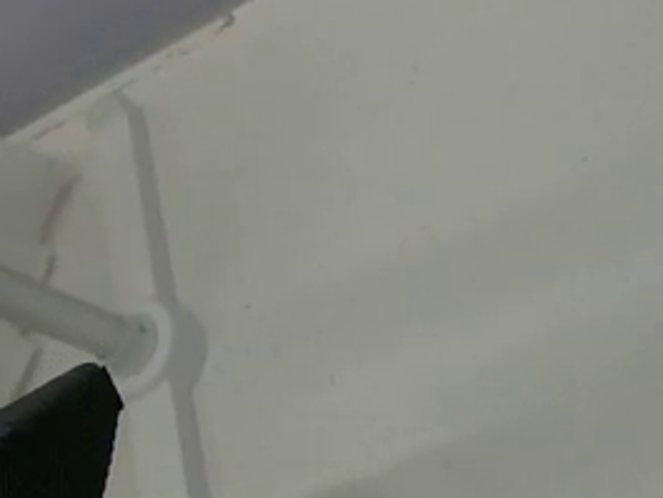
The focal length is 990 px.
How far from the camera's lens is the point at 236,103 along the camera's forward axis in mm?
623

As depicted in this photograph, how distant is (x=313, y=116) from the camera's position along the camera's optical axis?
23.07 inches

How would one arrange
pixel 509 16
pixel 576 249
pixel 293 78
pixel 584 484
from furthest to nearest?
pixel 293 78
pixel 509 16
pixel 576 249
pixel 584 484

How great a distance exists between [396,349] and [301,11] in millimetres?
244

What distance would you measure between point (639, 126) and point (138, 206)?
11.82 inches

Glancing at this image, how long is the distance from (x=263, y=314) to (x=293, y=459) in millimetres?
86

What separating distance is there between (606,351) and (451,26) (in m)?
0.219

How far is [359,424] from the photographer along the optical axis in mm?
491

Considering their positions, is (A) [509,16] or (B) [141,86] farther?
(B) [141,86]

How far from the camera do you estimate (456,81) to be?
543 millimetres

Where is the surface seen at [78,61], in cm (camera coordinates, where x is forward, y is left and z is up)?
(72.5, 18.1, 13.5)

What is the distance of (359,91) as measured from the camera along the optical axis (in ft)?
1.888

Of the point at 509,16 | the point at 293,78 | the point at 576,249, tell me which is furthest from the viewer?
the point at 293,78

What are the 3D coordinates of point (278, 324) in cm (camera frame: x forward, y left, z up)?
(54.1, 2.8, -4.1)

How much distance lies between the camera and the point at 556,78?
510 millimetres

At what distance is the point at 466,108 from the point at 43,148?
12.69 inches

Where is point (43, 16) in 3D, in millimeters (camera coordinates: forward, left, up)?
(685, 194, 158)

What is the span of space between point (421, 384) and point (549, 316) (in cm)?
7.1

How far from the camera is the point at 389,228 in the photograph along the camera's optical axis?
52.8 centimetres

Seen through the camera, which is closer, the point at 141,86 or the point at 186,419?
the point at 186,419

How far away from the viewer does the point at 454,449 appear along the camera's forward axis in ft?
1.508

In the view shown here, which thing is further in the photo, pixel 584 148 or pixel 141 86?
pixel 141 86

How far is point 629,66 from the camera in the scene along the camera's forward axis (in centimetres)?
49.0
